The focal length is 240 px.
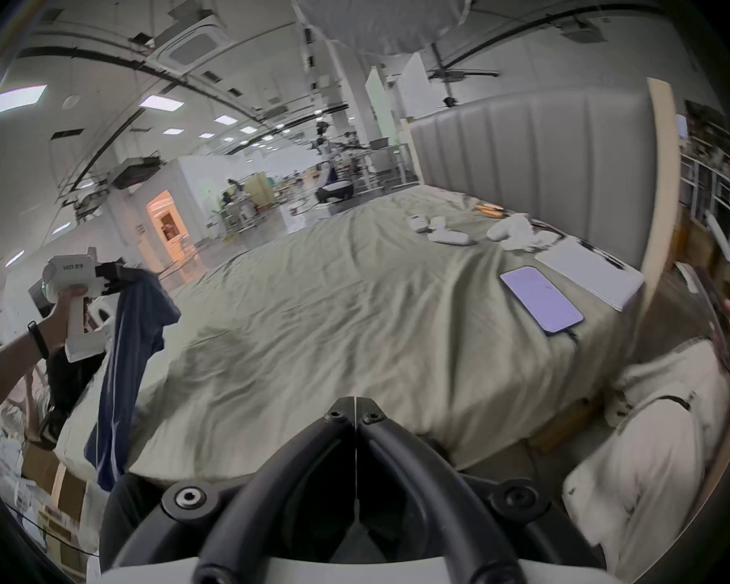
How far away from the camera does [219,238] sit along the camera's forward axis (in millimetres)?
5783

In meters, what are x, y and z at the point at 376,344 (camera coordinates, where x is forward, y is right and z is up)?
(0.366, 0.018, -0.083)

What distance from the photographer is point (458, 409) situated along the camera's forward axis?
0.796 ft

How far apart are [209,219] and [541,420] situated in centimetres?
783.4

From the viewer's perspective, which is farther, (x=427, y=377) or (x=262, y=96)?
(x=262, y=96)

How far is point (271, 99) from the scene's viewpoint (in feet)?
18.215

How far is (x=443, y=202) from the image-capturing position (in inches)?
32.88

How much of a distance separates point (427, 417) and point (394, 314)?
0.652 feet

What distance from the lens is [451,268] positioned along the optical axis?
473 mm

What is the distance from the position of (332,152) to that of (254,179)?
12.314 ft

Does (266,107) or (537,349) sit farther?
(266,107)

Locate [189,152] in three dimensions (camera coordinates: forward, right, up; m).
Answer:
(5.296, -5.462, 4.452)

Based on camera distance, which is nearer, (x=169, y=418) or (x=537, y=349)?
(x=537, y=349)

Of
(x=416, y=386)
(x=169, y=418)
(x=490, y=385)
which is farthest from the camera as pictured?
(x=169, y=418)

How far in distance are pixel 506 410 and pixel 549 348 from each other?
100 millimetres

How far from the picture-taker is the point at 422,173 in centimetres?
111.0

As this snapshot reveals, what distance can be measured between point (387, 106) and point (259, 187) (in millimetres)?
4695

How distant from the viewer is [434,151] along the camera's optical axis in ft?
2.918

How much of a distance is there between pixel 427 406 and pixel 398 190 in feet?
12.507

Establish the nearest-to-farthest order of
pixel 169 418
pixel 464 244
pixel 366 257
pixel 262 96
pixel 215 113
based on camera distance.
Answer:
pixel 169 418, pixel 464 244, pixel 366 257, pixel 215 113, pixel 262 96

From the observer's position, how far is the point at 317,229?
1.037 meters

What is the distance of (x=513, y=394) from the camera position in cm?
23.7

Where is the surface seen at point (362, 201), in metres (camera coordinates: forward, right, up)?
(3.622, -0.040, 1.443)
